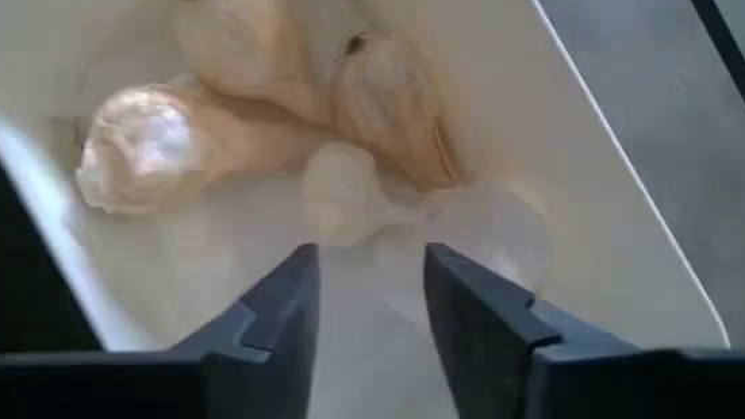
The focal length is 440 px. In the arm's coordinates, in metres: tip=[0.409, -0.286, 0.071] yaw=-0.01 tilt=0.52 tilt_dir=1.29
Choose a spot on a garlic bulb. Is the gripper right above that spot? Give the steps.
Garlic bulb: pixel (350, 193)
Spot straight below the gripper: (345, 256)
Gap right in the image: about 0.000 m
Gap up in the image: about 0.021 m
Image right, in the arm's axes = (cos(yaw), sin(yaw)) = (cos(-0.01), sin(-0.01)) = (1.000, -0.010)
Image up, in the arm's axes = (-sin(yaw), cos(yaw)) = (0.010, 1.000)
Move = gap right * image right + gap up * image up = 0.000 * (1.000, -0.010) + 0.021 * (0.010, 1.000) = (0.000, 0.021) m
Goal = tip + move = (0.409, -0.286) + (0.000, 0.021) = (0.409, -0.265) m
Distance to move = sqrt(0.000^2 + 0.021^2) = 0.021 m
Lined up (within 0.02 m)? 0.021 >= 0.02, so no
